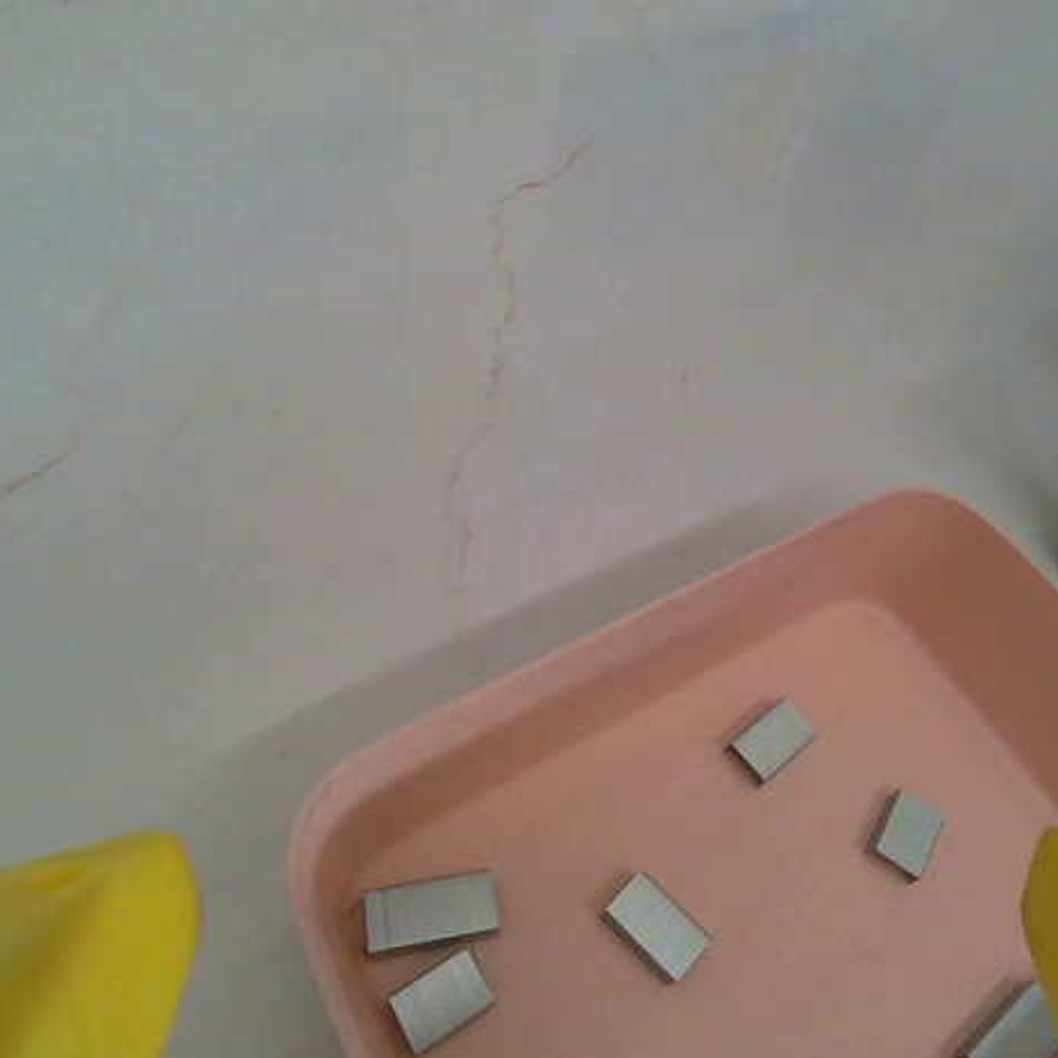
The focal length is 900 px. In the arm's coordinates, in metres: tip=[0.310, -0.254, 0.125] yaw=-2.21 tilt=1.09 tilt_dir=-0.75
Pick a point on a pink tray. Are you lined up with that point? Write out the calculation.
Pink tray: at (552, 684)
Going straight down, the gripper lands at: (509, 1028)
Offset right in the picture ≈ 0.004 m
Offset up in the picture ≈ 0.059 m
Picture right, in the arm's axes = (cos(yaw), sin(yaw)) = (cos(-2.21), sin(-2.21)) = (-0.597, -0.803)
Picture up, in the arm's axes = (-sin(yaw), cos(yaw)) = (0.803, -0.597)
Move = offset right × picture right + offset up × picture up = 0.004 × (-0.597, -0.803) + 0.059 × (0.803, -0.597) = (0.045, -0.038) m
Goal = tip + move = (0.310, -0.254) + (0.045, -0.038) = (0.355, -0.292) m
Length of the move = √(0.045² + (-0.038)²) = 0.059 m
Lined up (within 0.02 m)? 0.059 ≥ 0.02, so no
